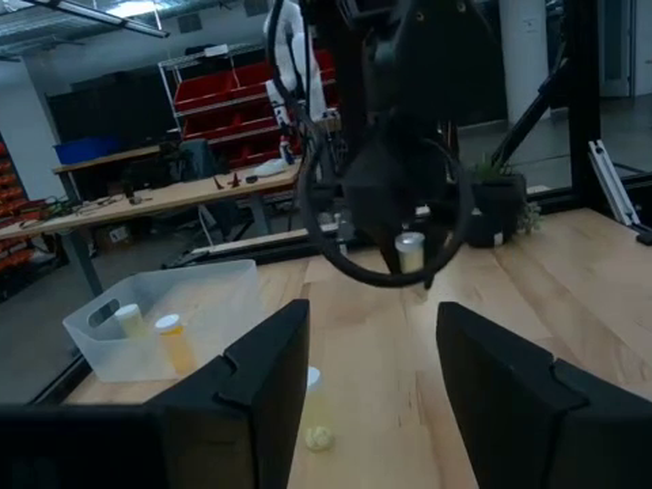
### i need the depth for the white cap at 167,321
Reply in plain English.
Depth: 18.5 inches.

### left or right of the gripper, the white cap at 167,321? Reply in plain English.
The answer is left.

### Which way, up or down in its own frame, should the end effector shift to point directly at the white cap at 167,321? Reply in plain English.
Go down.

